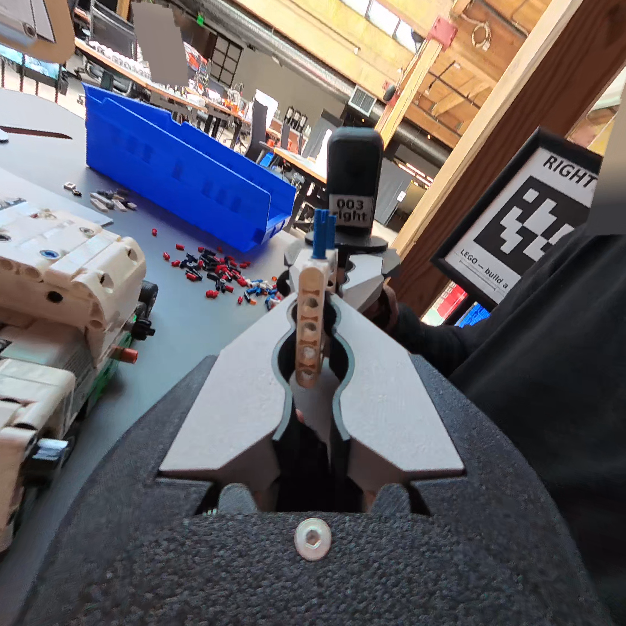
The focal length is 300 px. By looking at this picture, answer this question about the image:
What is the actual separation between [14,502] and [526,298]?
17.49 inches

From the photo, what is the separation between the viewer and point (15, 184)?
33.9 centimetres

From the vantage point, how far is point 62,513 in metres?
0.137

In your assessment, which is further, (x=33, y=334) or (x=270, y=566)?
(x=33, y=334)

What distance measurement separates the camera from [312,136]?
498.4 centimetres

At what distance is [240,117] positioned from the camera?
440.2 cm

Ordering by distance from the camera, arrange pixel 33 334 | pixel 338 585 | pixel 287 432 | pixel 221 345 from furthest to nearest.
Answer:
pixel 221 345 > pixel 33 334 > pixel 287 432 > pixel 338 585

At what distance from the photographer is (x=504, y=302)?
407 millimetres

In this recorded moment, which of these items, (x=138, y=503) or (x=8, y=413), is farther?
(x=8, y=413)

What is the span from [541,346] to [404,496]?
31.0 cm

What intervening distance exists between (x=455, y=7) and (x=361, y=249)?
5329 mm

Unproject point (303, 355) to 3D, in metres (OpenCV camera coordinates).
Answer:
(-0.003, 0.015, 0.108)

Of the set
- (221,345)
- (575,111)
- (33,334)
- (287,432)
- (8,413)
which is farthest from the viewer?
(575,111)

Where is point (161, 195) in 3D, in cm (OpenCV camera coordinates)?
(-22.9, -17.6, 47.4)

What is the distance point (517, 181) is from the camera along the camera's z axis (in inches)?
23.96

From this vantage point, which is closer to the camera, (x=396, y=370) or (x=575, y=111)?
(x=396, y=370)

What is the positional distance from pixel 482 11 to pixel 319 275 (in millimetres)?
5459

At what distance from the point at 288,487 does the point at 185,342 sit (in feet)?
0.490

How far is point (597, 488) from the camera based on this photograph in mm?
199

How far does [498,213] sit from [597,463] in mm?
558

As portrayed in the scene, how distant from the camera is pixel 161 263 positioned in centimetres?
35.2

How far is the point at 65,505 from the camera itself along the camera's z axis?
0.140 meters

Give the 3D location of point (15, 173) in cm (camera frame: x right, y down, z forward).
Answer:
(-33.7, -15.7, 35.9)
